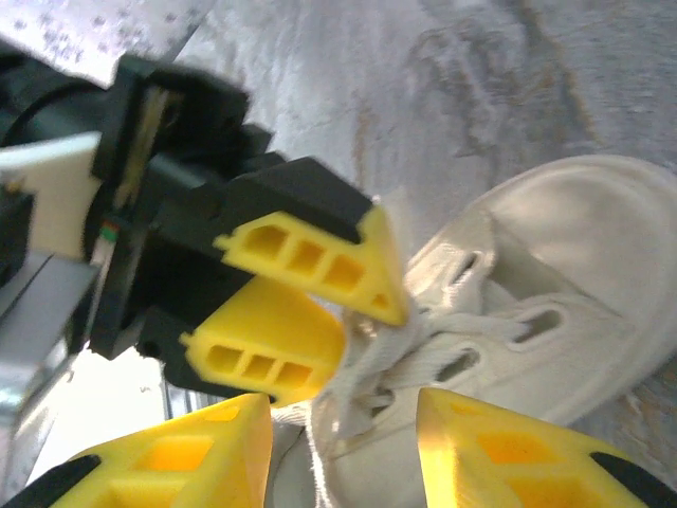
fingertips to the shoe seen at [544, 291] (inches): 4
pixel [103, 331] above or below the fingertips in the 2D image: above
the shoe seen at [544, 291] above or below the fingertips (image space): above
